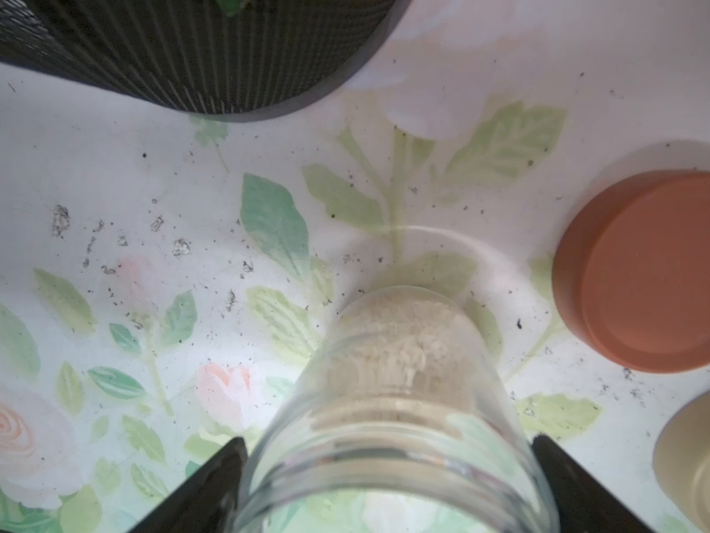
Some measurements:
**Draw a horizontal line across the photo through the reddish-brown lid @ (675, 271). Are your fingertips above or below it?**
The fingertips appear below the reddish-brown lid @ (675, 271) in the photo.

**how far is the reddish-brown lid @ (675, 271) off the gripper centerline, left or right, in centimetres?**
12.3 centimetres to the right to line up with the reddish-brown lid @ (675, 271).

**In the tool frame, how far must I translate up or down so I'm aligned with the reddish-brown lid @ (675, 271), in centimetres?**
The up/down offset of the reddish-brown lid @ (675, 271) from the tool axis, in the gripper frame, is 3.3 centimetres up.

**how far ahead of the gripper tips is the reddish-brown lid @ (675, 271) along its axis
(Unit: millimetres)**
The reddish-brown lid @ (675, 271) is 55 millimetres ahead.

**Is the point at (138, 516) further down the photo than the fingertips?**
Yes.

